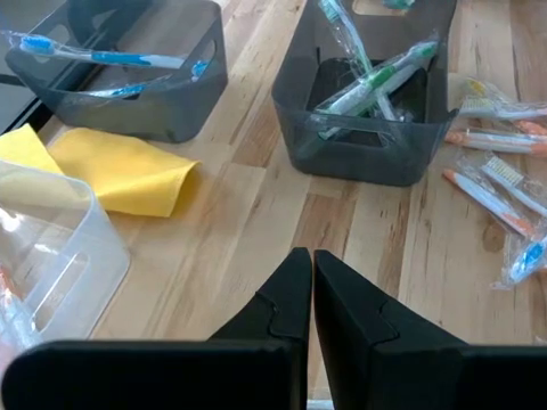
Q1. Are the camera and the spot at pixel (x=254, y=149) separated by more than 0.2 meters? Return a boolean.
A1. true

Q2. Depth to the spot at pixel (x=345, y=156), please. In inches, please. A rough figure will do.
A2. I'd say 12 inches.

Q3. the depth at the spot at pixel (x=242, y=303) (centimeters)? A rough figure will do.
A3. Somewhere near 28 centimeters.

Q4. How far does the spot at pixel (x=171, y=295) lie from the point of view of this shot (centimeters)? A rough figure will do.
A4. It's about 29 centimeters away.

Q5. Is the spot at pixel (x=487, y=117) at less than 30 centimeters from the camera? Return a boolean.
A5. false

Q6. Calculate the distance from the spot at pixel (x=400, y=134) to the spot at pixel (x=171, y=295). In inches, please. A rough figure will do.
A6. approx 8 inches

